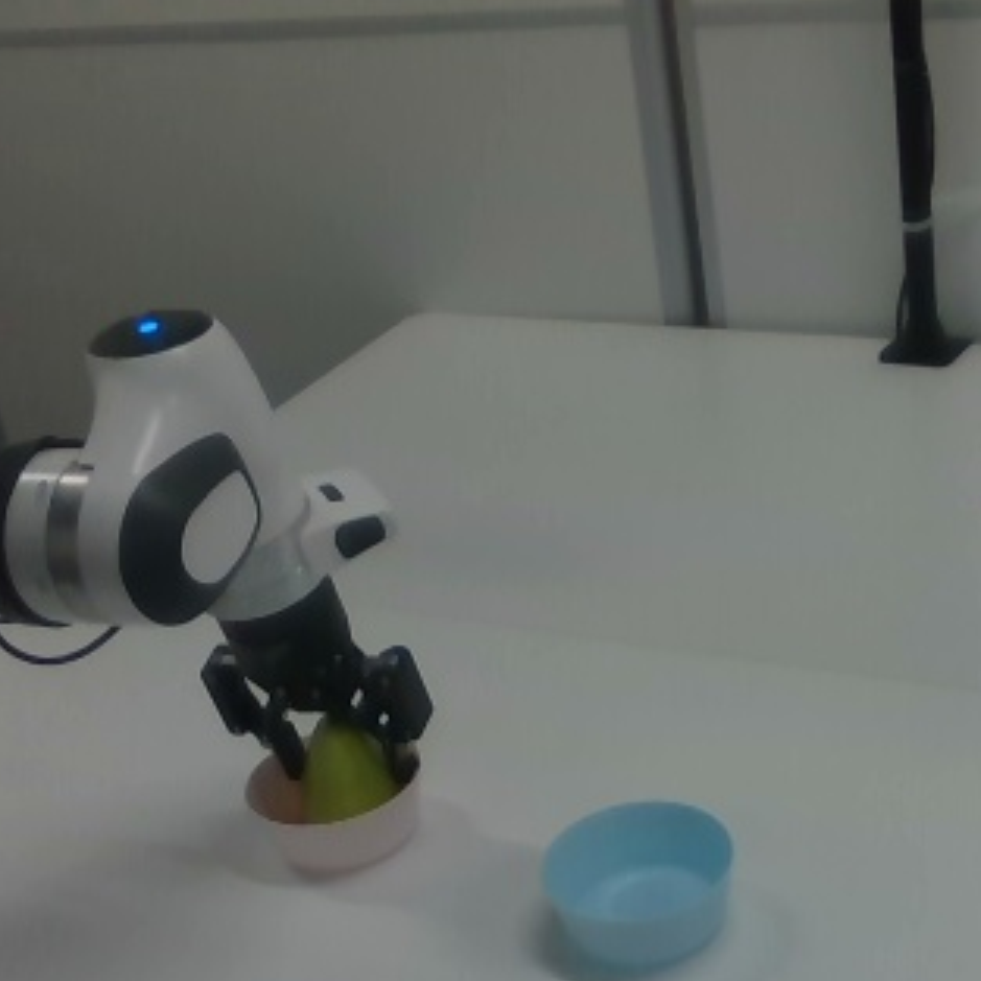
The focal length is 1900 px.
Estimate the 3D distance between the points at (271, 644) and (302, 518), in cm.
8.3
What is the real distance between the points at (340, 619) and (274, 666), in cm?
5.2
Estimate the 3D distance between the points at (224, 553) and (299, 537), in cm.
8.9
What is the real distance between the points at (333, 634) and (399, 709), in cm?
6.5
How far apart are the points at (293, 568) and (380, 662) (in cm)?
9.6
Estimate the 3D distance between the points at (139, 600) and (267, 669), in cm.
17.1
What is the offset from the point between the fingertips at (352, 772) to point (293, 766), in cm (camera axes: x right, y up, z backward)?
-4.0, 0.4, 0.0
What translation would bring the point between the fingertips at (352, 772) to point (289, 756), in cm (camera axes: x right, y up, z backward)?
-4.2, 1.1, 0.4
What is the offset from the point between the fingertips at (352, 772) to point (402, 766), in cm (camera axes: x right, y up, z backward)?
3.8, 0.5, 2.9
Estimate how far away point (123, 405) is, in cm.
102.6
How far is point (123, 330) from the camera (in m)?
1.060
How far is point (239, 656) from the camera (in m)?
1.183
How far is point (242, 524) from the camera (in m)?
1.058
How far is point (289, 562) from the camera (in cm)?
113.1
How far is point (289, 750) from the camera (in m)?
1.287
